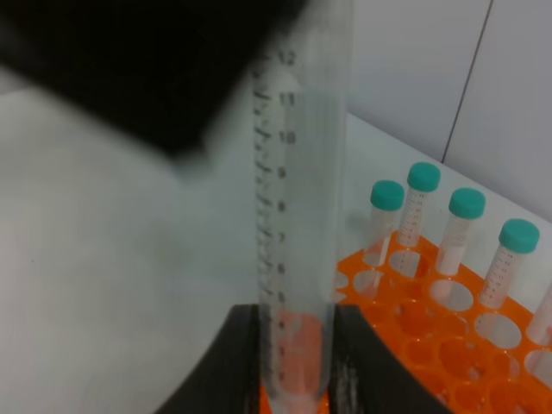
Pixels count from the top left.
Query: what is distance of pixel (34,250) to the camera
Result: 0.434 metres
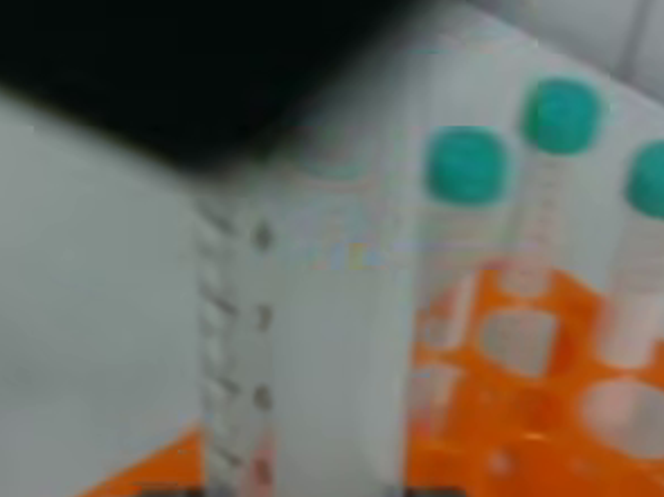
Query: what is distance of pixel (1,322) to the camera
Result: 0.441 metres
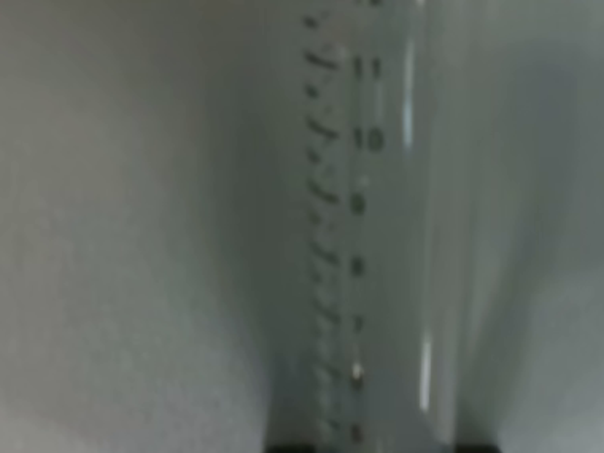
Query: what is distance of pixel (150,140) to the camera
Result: 0.111 metres
